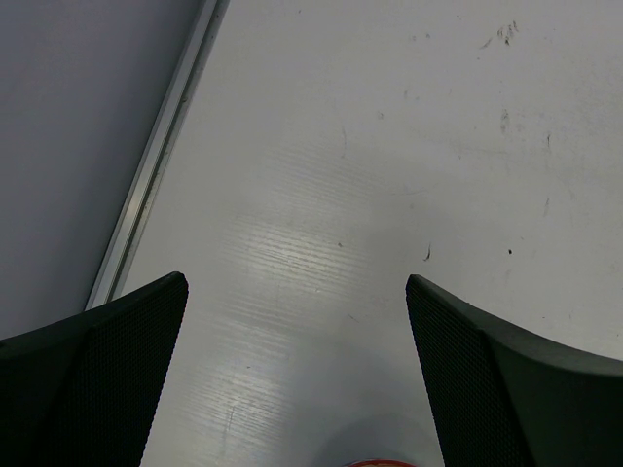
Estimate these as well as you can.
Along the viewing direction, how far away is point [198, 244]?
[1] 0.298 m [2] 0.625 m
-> 1
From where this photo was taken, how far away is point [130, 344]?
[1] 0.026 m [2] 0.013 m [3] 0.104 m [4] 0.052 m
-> 3
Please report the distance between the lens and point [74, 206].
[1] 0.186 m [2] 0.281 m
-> 2
